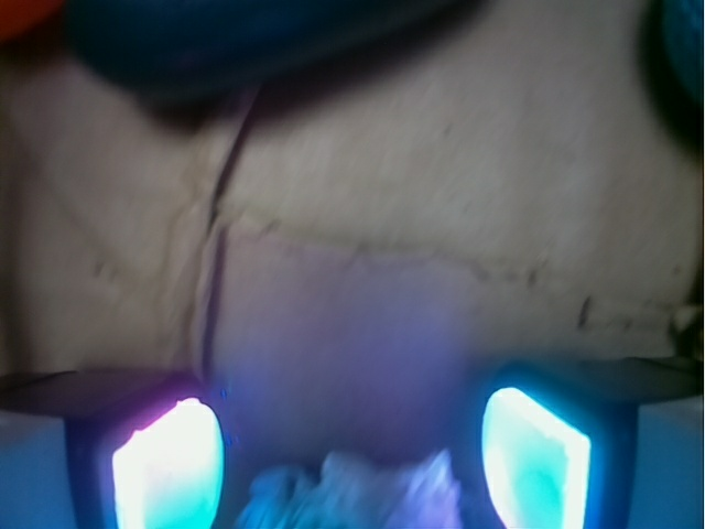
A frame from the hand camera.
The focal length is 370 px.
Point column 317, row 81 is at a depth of 6 centimeters.
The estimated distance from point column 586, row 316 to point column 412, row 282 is 4 centimeters.
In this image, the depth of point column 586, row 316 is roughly 7 centimeters.
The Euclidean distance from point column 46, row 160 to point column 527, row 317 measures 10 centimeters.
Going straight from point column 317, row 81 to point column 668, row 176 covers 7 centimeters.
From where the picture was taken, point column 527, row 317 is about 7 centimeters away.
